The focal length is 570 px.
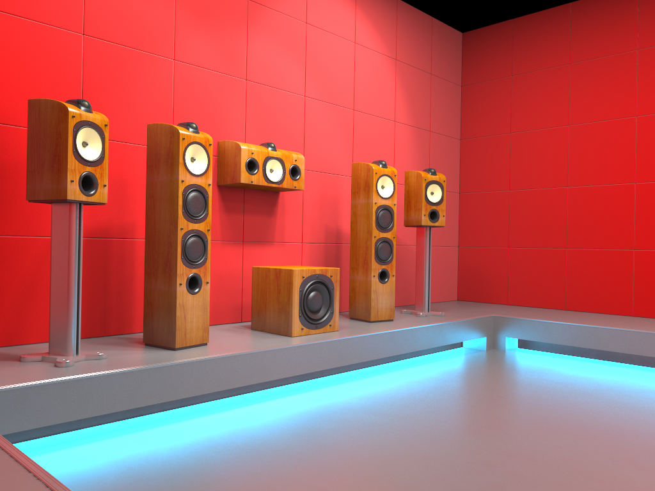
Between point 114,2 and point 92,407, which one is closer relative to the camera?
point 92,407

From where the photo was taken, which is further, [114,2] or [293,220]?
[293,220]

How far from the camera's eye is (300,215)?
3847mm

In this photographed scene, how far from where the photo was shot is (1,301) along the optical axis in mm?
2544

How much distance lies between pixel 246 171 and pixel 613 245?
2909 millimetres

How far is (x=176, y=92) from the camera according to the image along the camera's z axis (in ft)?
10.4

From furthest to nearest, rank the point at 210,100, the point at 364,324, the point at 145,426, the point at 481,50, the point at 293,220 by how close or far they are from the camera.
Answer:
the point at 481,50, the point at 293,220, the point at 364,324, the point at 210,100, the point at 145,426

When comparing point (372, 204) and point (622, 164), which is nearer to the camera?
point (372, 204)

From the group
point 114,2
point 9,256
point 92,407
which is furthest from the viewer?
point 114,2

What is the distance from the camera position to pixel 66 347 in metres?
2.27

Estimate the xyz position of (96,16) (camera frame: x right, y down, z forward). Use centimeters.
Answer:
(-115, -114, 284)

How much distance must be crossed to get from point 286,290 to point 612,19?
3.41 metres

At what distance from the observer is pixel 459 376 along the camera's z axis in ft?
10.6

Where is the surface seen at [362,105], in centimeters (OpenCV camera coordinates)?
(26, -106, 429)

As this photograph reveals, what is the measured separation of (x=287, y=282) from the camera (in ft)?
9.87

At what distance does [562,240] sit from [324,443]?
326 centimetres

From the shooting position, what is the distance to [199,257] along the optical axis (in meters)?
2.65

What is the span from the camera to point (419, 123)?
4827 millimetres

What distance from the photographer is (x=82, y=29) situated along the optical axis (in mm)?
2784

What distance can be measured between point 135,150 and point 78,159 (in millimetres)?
788

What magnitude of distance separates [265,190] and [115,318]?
122 centimetres

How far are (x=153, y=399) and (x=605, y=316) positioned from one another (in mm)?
3383

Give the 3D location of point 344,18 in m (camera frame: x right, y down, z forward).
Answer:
(0.12, -1.66, 4.14)
